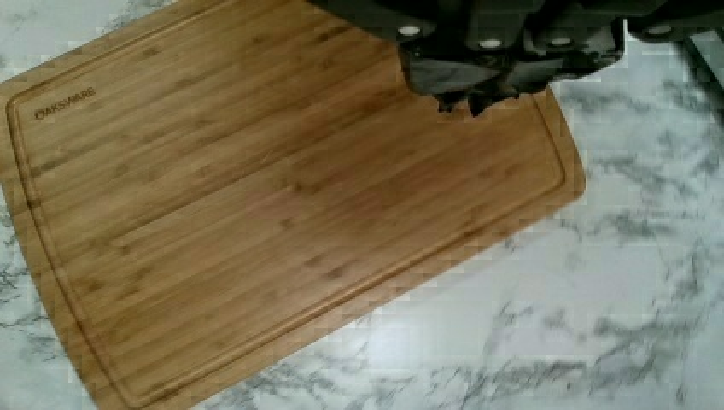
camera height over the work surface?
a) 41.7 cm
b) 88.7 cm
a)
